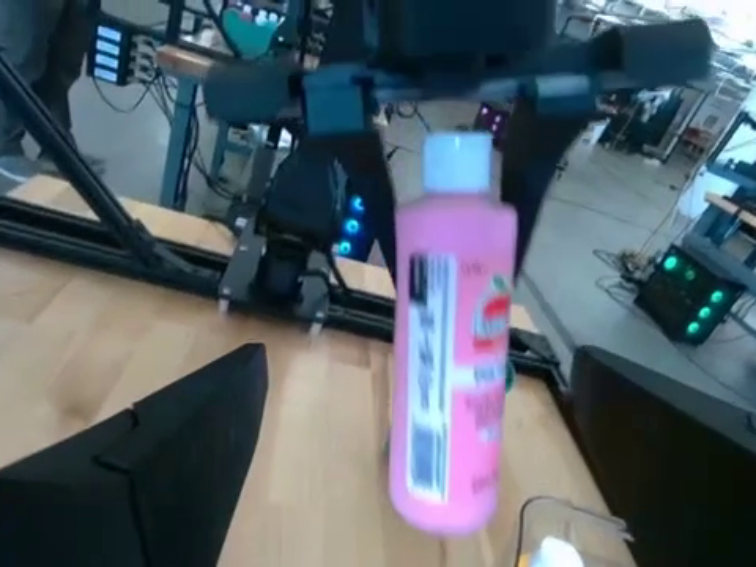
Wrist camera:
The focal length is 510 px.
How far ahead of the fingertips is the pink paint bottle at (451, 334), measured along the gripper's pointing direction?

The pink paint bottle at (451, 334): 2.6 in.

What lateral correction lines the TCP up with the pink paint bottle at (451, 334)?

It's 0.6 in to the right.

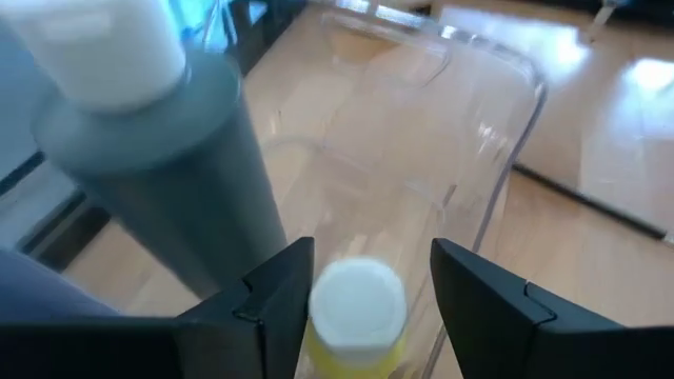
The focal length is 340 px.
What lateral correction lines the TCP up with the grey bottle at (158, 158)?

It's 2.0 in to the left.

